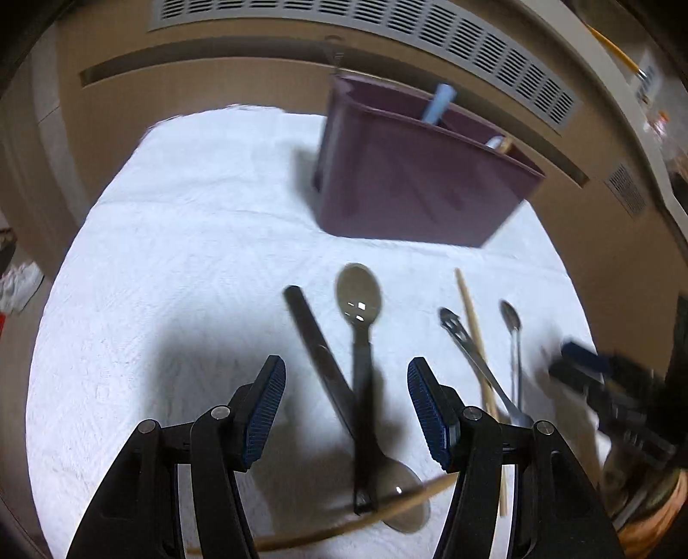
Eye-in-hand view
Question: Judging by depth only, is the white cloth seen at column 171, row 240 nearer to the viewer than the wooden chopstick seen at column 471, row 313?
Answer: yes

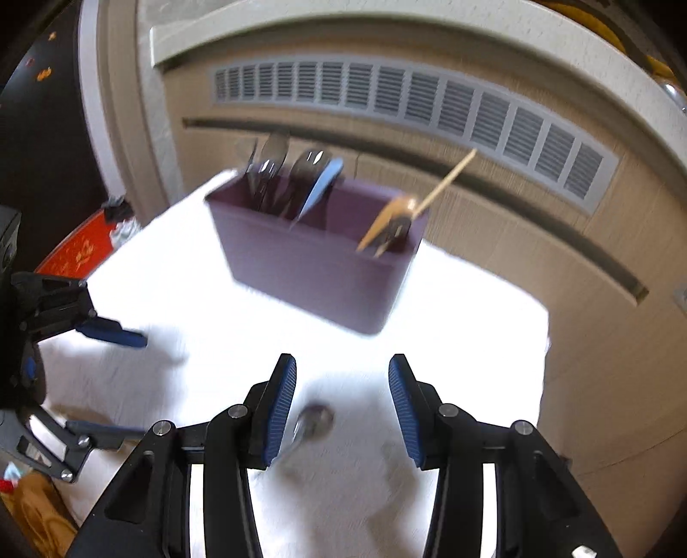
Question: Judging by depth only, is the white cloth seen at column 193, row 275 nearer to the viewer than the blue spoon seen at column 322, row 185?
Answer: no

